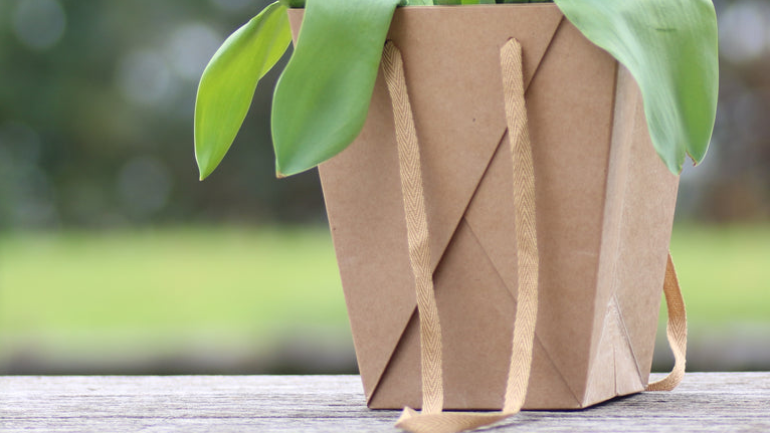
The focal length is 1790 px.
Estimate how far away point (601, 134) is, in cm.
76.5
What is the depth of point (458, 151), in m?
0.773
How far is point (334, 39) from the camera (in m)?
0.751
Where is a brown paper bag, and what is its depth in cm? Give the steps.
Location: (478, 215)
Endpoints: (494, 6), (528, 407)
Size in the image = sqrt((528 - 494)^2 + (407 - 6)^2) = 402 px
True size ≈ 17.4 cm
Depth = focal length * true size / size in the image = 1790 * 17.4 / 402 = 77.5 cm
